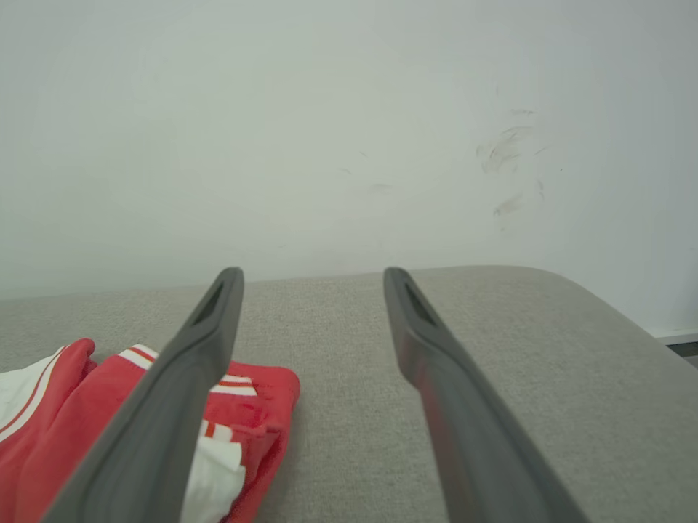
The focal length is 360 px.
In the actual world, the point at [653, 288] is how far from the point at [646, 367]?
Approximately 21.5 in
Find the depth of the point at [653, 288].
Approximately 28.6 in
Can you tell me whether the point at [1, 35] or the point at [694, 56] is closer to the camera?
The point at [1, 35]
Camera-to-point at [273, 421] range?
Approximately 7.6 in
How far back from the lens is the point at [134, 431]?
Approximately 2.3 in
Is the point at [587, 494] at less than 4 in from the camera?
No
